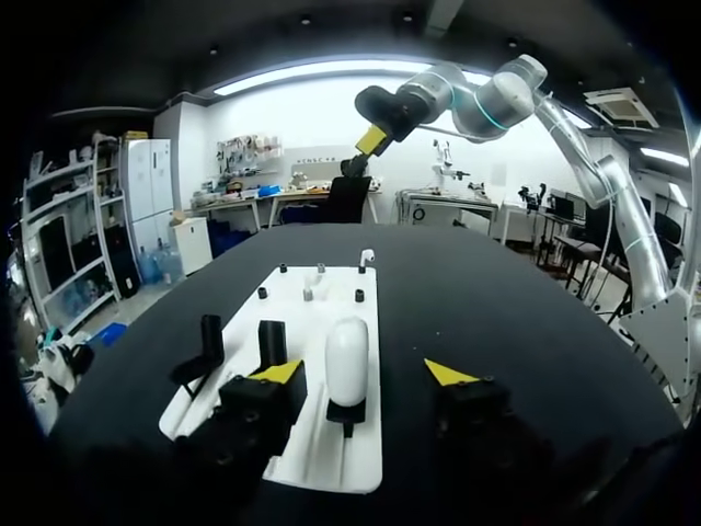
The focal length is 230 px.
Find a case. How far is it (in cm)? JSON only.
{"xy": [347, 355], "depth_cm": 11.2}
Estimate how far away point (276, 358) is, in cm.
14.9
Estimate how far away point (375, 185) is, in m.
2.654
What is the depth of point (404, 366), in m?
0.182
